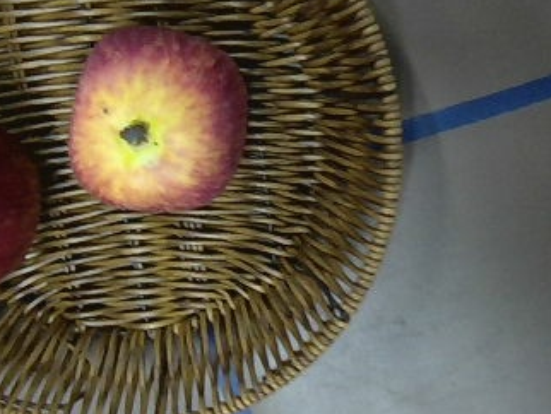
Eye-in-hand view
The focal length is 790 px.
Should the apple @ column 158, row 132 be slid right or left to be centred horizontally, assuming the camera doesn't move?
right

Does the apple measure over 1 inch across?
yes

